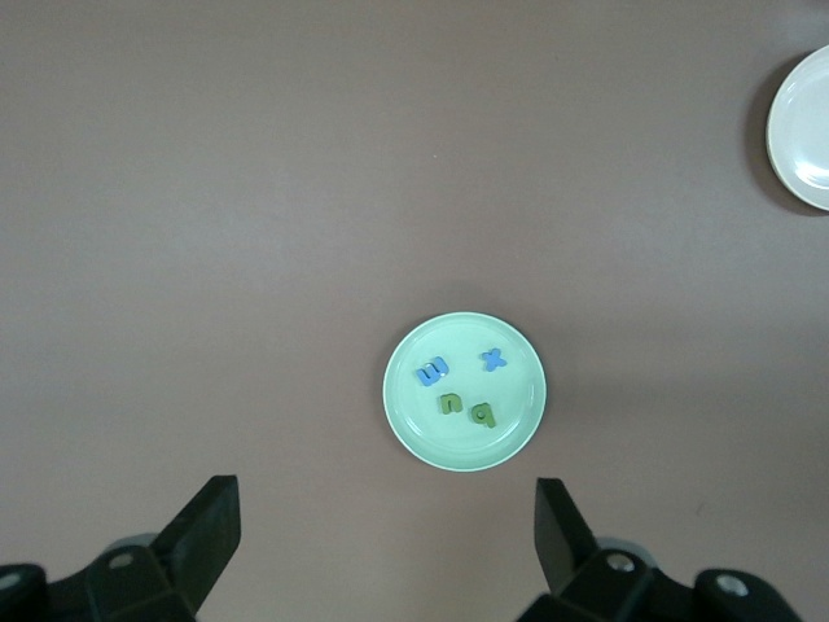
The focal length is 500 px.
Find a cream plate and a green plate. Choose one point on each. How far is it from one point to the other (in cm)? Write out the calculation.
Cream plate: at (803, 128), depth ≈ 59.7 cm
Green plate: at (518, 434), depth ≈ 63.0 cm
Offset in the image plane ≈ 50.2 cm
Depth offset = 63.0 - 59.7 = 3.3 cm
Straight-line distance = sqrt(offset in the image plane^2 + depth offset^2) = sqrt(50.2^2 + 3.3^2) = 50.3 cm
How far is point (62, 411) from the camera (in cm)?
64.9
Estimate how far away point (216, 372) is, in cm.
64.4
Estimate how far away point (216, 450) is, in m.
0.654
